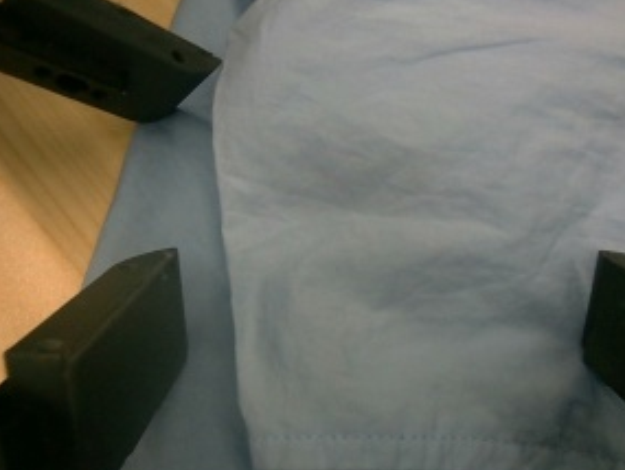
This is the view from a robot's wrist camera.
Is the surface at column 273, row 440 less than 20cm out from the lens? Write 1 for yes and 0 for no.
1

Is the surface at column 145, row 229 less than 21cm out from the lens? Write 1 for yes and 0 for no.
1

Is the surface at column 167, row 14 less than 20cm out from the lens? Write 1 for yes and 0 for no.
1

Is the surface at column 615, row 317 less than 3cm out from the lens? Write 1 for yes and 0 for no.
0

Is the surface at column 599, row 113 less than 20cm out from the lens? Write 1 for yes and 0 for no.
1

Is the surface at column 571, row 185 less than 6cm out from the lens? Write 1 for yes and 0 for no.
0

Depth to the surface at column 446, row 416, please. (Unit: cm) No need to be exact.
roughly 8cm

